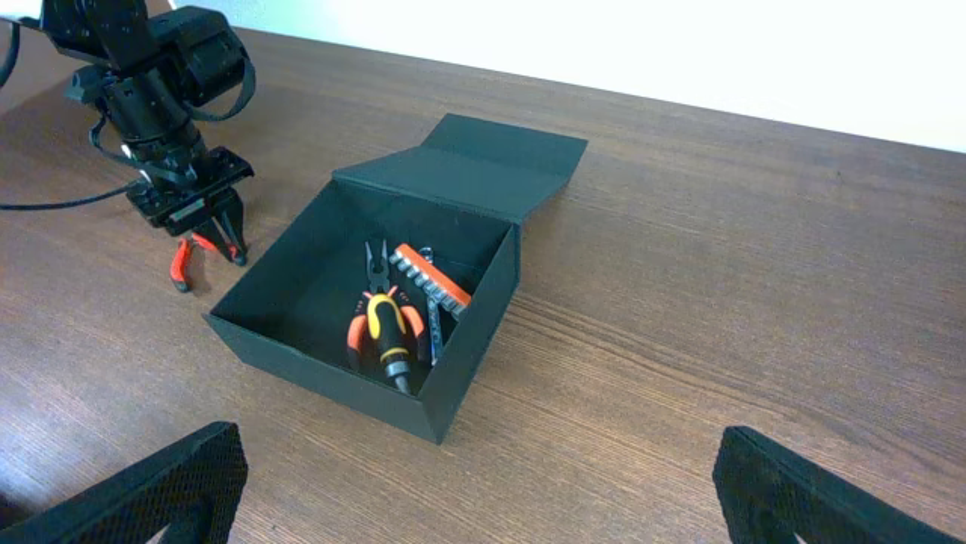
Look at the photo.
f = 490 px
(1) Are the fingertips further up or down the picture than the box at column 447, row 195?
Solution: Down
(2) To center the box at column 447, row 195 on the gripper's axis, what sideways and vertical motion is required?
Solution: 3.2 cm left and 5.6 cm down
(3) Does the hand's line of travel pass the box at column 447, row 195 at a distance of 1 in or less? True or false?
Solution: False
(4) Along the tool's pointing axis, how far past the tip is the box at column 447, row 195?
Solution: About 37.4 cm
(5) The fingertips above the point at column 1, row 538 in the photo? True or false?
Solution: True
